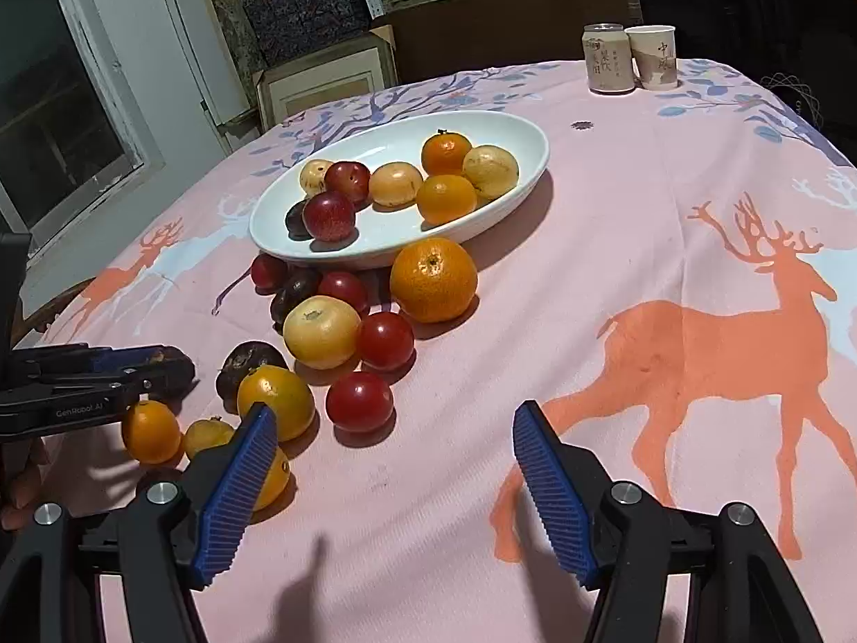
(1) From the camera's view, can you rule out the big orange located at (434, 278) being to the right of the paper cup?
Solution: yes
(2) If the wrist camera rolled 180 degrees about its lens axis, on which side of the paper cup would the red tomato located at (384, 344) appear, right or left?
Solution: right
(3) Suppose a radar at the camera lens pinged once. Would the echo off the red tomato located at (384, 344) arrive before the echo off the paper cup?
Solution: yes
(4) If an ultrasonic sensor beside the lens pinged both, which echo would return last: the paper cup or the glossy red round fruit located at (361, 400)?
Solution: the paper cup
